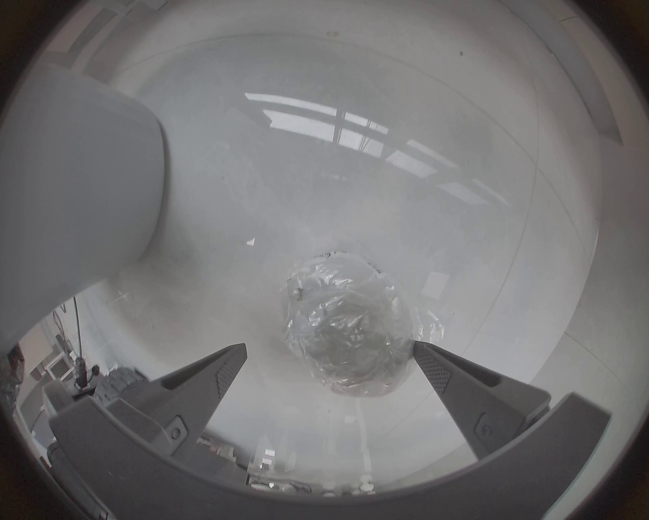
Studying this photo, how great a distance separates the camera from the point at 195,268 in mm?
142

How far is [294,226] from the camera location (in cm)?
13.3

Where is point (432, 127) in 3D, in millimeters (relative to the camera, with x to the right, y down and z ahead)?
(89, -110, 109)

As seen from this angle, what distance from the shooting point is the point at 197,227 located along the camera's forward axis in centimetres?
13.3

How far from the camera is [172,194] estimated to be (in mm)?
124

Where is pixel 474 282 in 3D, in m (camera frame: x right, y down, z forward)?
(0.154, 0.023, 0.146)

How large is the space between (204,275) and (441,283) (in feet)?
0.732

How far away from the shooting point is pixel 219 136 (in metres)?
0.113

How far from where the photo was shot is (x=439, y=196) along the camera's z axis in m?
0.126

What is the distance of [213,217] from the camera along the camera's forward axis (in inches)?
5.15

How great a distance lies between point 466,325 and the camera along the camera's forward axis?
160 millimetres

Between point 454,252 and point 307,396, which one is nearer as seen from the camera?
point 454,252

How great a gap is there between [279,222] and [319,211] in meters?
0.033

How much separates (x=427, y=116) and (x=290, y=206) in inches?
5.40

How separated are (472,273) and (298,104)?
0.218 meters

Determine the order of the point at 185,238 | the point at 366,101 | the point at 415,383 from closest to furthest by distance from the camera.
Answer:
the point at 366,101 → the point at 185,238 → the point at 415,383

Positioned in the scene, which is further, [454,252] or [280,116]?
[454,252]

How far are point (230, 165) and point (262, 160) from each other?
28 mm

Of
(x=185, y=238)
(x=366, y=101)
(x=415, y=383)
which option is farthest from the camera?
(x=415, y=383)

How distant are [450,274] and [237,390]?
0.284 meters

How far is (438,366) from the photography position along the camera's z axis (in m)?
0.067

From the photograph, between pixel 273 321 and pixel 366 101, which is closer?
pixel 366 101

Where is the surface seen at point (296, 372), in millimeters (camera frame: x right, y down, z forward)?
(-31, 122, 172)
